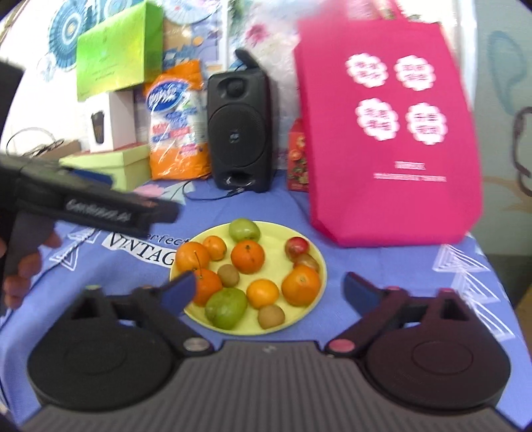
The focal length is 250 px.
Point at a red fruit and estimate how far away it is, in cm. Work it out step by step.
Position in the image: (296, 246)
Edges: (285, 254), (306, 240)
Apparent span = sqrt((306 - 285)^2 + (254 - 240)^2) = 25 px
Physical span: about 3.3 cm
Distance = focal length * physical span / apparent span = 250 * 3.3 / 25 = 33.0 cm
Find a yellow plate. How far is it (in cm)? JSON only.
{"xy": [281, 265], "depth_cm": 32.0}
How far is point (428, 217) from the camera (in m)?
0.328
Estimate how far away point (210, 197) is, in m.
0.475
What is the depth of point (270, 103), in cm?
42.5
